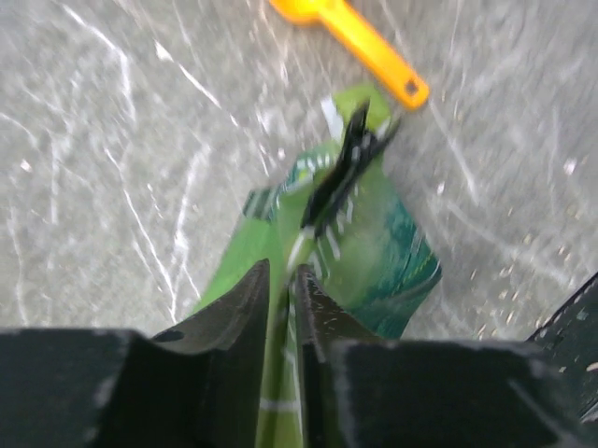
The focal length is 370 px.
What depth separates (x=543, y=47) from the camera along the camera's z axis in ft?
1.03

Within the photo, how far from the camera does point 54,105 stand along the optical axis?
36.6 cm

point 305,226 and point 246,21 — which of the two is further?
point 246,21

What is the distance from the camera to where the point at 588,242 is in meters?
0.29

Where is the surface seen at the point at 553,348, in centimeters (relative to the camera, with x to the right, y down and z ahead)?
(20.3, 9.7, 28.7)

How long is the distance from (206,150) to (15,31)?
0.25 m

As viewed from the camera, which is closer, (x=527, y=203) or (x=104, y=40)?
(x=527, y=203)

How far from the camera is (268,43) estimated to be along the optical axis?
34.6 cm

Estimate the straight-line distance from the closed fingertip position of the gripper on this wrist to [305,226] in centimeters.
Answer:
3.7

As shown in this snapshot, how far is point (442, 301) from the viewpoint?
0.992ft

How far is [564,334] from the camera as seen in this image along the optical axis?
28.7cm

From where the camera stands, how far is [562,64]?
0.31 metres

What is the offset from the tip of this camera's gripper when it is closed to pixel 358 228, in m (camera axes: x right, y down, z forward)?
(0.039, -0.017, 0.050)

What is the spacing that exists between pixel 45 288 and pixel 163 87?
0.737 ft

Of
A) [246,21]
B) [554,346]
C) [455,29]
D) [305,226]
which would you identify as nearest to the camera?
[305,226]

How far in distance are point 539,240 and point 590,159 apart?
0.264ft

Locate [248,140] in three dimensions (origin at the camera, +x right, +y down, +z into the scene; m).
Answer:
(-0.046, -0.079, 0.338)

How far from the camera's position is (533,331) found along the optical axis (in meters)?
0.29

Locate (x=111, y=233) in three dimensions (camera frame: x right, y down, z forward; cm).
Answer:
(-17.6, 0.7, 34.4)

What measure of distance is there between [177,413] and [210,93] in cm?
34.2

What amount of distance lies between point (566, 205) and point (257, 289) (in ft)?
0.99

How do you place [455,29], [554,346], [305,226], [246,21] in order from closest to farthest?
[305,226] → [554,346] → [455,29] → [246,21]

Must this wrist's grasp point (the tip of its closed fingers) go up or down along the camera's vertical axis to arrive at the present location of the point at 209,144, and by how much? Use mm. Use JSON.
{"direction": "up", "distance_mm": 95}

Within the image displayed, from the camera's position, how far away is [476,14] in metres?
0.33

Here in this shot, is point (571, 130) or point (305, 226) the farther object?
point (571, 130)

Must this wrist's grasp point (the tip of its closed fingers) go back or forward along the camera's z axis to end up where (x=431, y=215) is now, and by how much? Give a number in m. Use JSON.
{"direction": "forward", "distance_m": 0.162}

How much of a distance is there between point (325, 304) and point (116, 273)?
30.0cm
